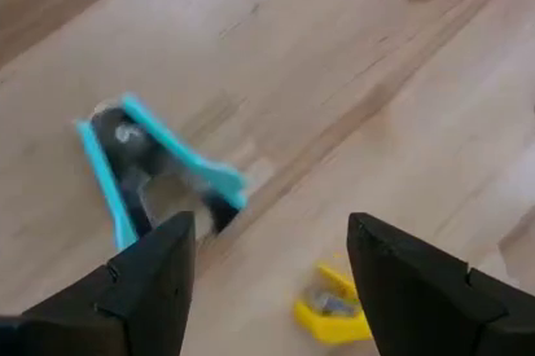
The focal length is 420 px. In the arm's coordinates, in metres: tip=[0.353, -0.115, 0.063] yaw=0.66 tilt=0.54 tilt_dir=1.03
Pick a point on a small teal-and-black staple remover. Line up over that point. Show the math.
Small teal-and-black staple remover: pixel (154, 172)
Where the gripper would land: (198, 198)
Gap right in the picture ≈ -0.016 m
Gap up in the picture ≈ 0.011 m
Picture right, in the arm's axes = (cos(yaw), sin(yaw)) = (cos(0.66), sin(0.66)) = (0.790, 0.613)
Picture up, in the arm's axes = (-sin(yaw), cos(yaw)) = (-0.613, 0.790)
Move = gap right × picture right + gap up × picture up = -0.016 × (0.790, 0.613) + 0.011 × (-0.613, 0.790) = (-0.019, -0.001) m
Target = tip + move = (0.353, -0.115) + (-0.019, -0.001) = (0.334, -0.116) m
Length of the move = √((-0.019)² + (-0.001)²) = 0.019 m
Lined up before moving (within 0.02 m)? 0.019 < 0.02, so yes
